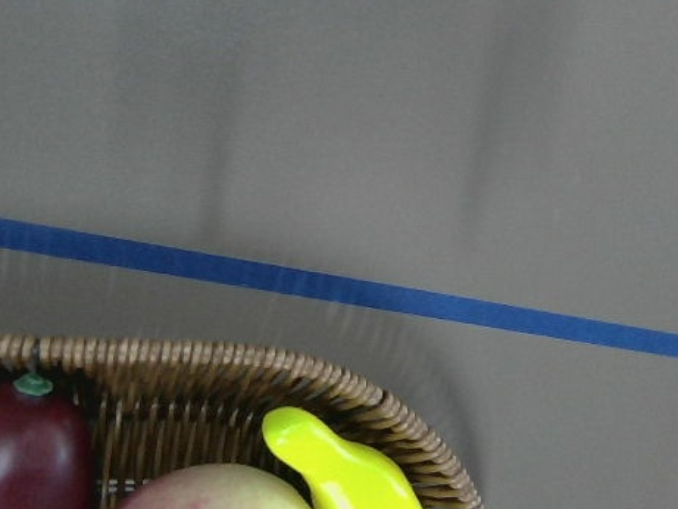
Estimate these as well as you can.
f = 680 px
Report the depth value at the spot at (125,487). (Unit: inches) Maybe 9.2in.
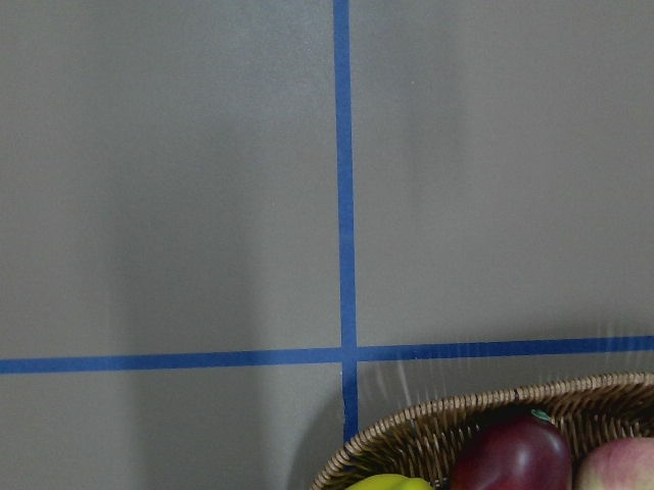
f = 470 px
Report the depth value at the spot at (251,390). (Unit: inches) Maybe 12.4in.
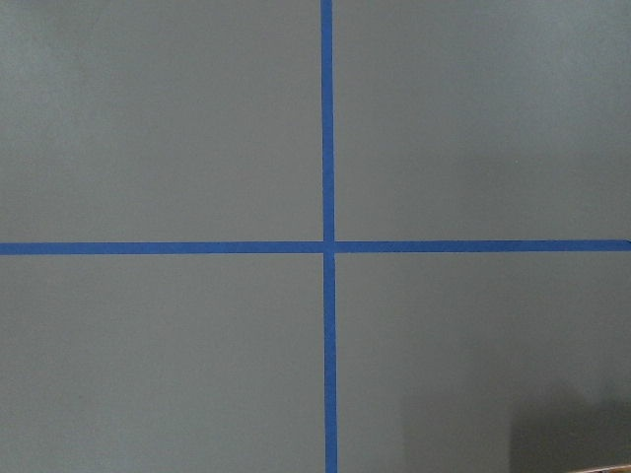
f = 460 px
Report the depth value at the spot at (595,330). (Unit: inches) Maybe 15.9in.
